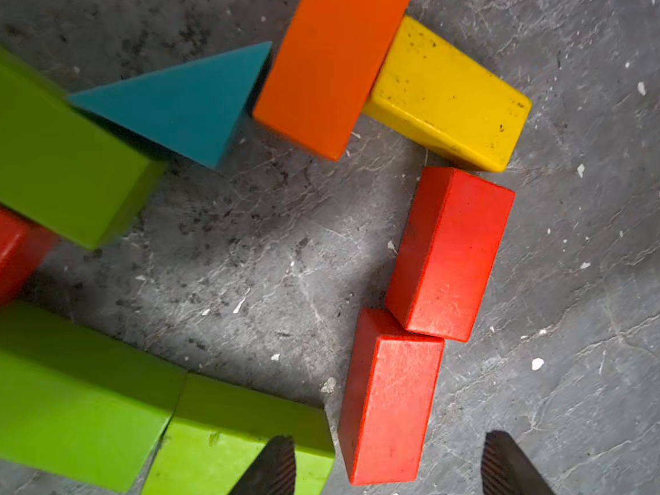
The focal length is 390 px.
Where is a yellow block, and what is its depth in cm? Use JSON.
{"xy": [441, 100], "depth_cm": 13.4}
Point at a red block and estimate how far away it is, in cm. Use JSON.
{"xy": [395, 359], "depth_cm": 14.8}
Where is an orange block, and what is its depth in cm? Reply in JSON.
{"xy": [334, 49], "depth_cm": 11.9}
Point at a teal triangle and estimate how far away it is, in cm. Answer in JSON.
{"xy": [184, 104], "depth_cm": 11.0}
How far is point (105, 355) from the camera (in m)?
0.13
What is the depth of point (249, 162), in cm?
14.5
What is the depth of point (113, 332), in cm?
14.2
